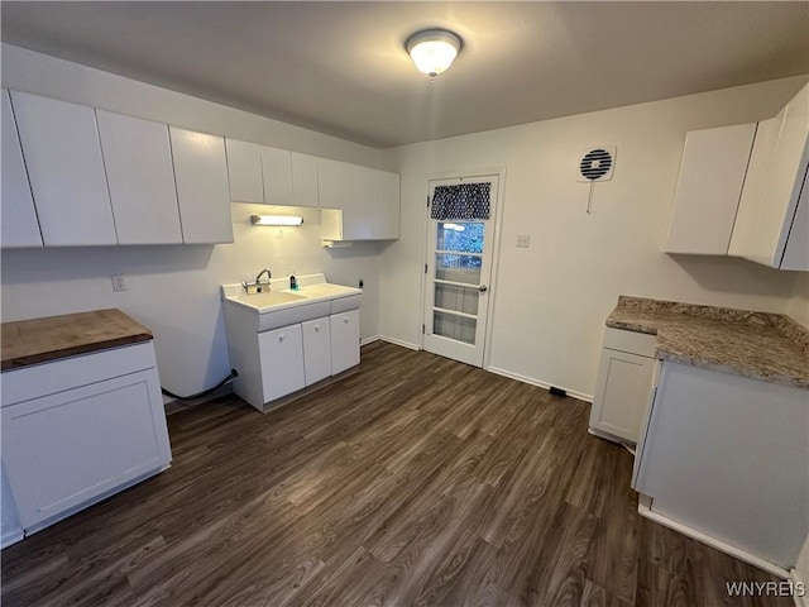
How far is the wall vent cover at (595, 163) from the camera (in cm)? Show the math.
Endpoints: (578, 163), (616, 163)
Actual size ≈ 30.2 cm
Apparent size = 616 - 578 = 38 px
Focal length ≈ 320 px
Distance = focal length × actual size / apparent size = 320 × 30.2 / 38 = 254.3 cm
